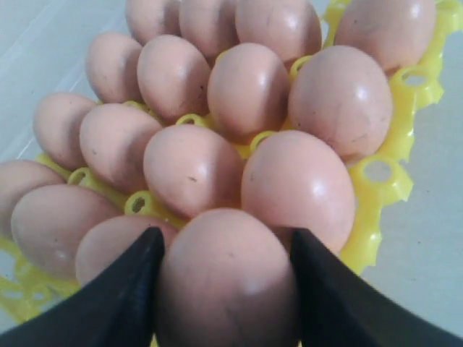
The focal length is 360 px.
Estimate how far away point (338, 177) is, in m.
0.127
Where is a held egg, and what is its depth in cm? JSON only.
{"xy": [224, 283], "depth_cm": 8.7}
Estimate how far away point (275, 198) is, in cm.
12.4
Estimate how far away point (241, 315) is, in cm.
8.5
